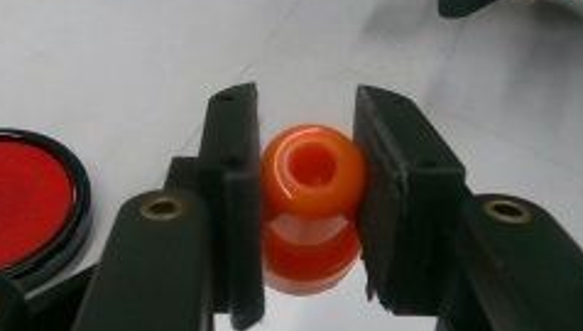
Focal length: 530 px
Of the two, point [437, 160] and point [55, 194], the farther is point [55, 194].
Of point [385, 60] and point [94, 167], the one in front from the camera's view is point [94, 167].
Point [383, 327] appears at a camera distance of 20 cm.
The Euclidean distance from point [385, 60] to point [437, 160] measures 22 cm.
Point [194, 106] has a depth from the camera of 25 cm.
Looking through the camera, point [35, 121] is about 23 cm away.
